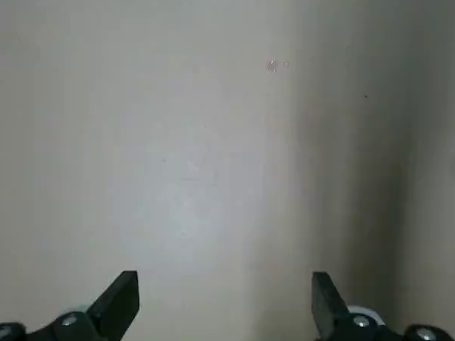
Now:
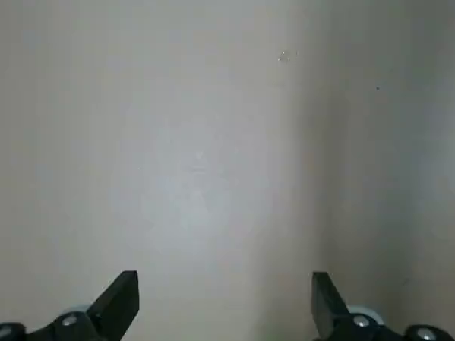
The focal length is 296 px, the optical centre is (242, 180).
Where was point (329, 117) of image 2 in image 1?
[319, 119]
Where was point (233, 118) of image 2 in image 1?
[224, 124]
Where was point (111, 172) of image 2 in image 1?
[105, 179]
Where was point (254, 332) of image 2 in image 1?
[251, 335]
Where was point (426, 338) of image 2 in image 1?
on the gripper
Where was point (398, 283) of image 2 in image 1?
[394, 283]
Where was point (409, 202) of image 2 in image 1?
[402, 202]
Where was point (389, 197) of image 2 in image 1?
[382, 197]
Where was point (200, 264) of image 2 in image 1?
[195, 269]
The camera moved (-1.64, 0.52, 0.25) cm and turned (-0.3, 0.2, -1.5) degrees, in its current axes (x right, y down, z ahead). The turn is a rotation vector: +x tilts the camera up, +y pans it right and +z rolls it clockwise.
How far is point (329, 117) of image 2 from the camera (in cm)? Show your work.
In image 1: (319, 119)
Lens distortion: small
Without the rotation = (319, 119) rotated by (0.3, -0.2, 1.5) degrees = (320, 119)
Parallax in x = 320 - 329 = -9 px, too small to triangulate
Depth by eye ≈ 54.4 cm
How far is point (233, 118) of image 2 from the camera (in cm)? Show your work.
In image 1: (224, 124)
Lens distortion: small
Without the rotation = (224, 124) rotated by (0.3, -0.2, 1.5) degrees = (224, 122)
Parallax in x = 224 - 233 = -9 px, too small to triangulate
Depth by eye ≈ 55.4 cm
